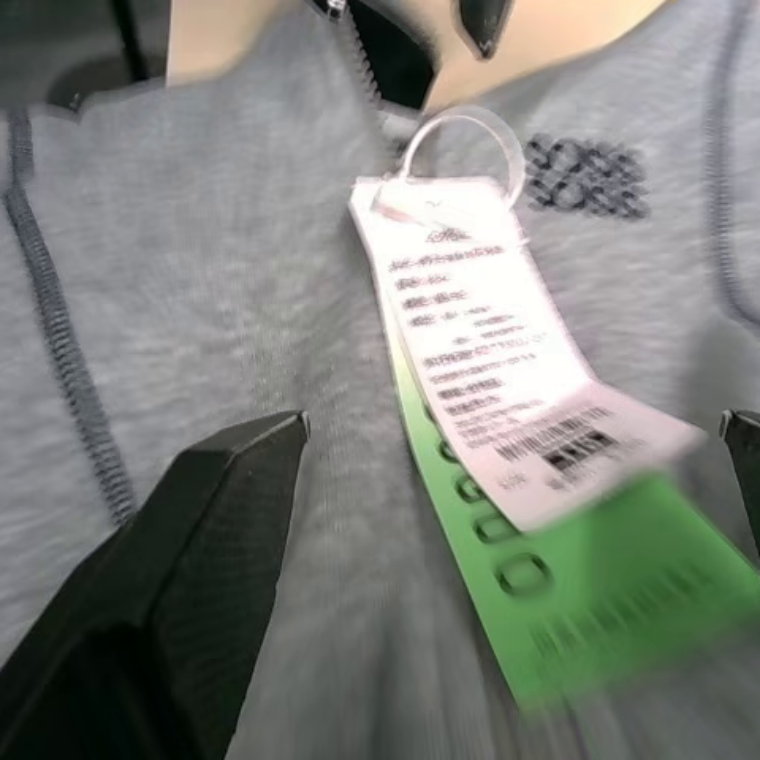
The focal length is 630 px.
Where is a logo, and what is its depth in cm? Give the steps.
Location: (575, 174)
Edges: (528, 171), (643, 183)
Apparent size = sqrt((643 - 528)^2 + (183 - 171)^2) = 116 px
Real size: about 3.5 cm
Distance from the camera = focal length * real size / apparent size = 630 * 3.5 / 116 = 19.0 cm
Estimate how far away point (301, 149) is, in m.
0.166
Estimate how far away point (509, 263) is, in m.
0.155
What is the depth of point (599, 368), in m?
0.146
